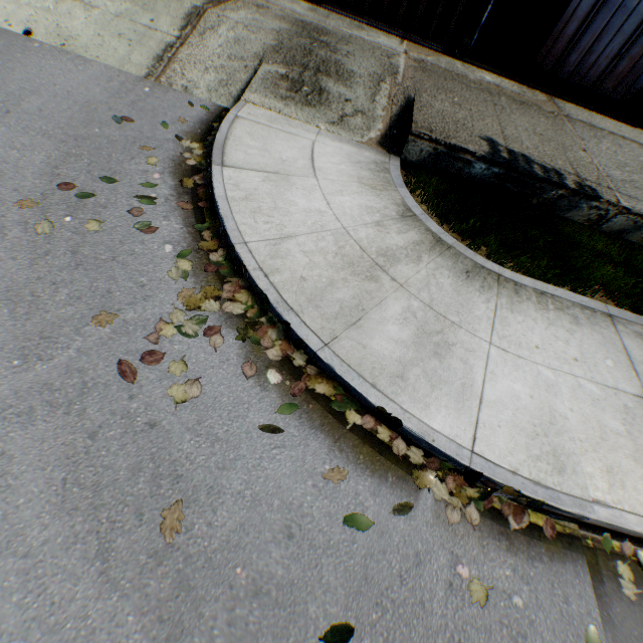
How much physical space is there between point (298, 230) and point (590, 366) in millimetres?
3830

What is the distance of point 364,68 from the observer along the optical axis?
6703 millimetres

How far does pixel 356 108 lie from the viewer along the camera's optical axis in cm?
615

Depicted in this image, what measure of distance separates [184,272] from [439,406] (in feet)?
9.54

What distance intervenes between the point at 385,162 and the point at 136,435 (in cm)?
542

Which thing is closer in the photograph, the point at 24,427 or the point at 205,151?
the point at 24,427

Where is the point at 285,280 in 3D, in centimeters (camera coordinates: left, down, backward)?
(38, -44, -345)

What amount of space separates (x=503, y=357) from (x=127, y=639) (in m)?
3.84

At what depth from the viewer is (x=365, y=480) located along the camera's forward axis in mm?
2646

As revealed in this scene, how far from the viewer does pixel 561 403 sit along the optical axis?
3357mm

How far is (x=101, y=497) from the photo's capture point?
86.0 inches

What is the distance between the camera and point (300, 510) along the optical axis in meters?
2.41

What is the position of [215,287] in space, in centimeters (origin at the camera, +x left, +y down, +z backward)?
(112, -36, -341)

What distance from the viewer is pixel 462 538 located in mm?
2568

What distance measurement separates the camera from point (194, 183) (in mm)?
4348

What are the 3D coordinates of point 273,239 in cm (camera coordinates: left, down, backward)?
(56, -96, -378)

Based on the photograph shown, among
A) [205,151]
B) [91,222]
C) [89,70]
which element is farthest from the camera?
[89,70]

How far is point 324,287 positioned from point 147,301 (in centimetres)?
178

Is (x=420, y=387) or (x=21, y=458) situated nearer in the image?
(x=21, y=458)

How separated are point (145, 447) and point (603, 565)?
12.7 feet

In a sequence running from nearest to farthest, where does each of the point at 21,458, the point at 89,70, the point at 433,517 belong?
the point at 21,458 → the point at 433,517 → the point at 89,70

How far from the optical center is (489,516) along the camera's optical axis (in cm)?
271

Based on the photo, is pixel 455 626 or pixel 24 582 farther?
pixel 455 626
